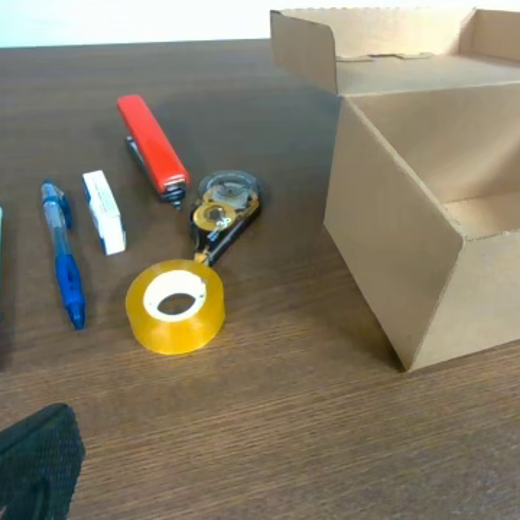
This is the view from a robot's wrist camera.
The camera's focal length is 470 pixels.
Gripper's trailing side when heading for the yellow tape roll, camera view: right or left?
=> right
If the gripper shifted slightly left, as seen from its camera, would its distance to the yellow tape roll become larger or smaller?
=> smaller
